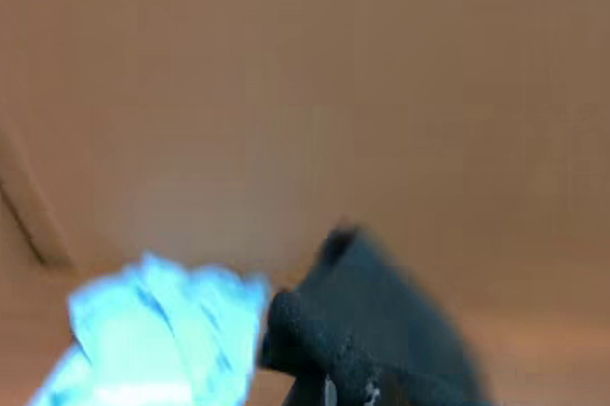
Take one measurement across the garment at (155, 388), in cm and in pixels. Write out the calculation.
Actual span ≈ 26.4 cm
Edges: (54, 370), (241, 405)
Span in the image = √((241 - 54)² + (405 - 370)²) = 190 px
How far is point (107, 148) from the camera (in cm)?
71.0
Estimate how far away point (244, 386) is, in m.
0.745
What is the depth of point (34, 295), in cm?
85.5
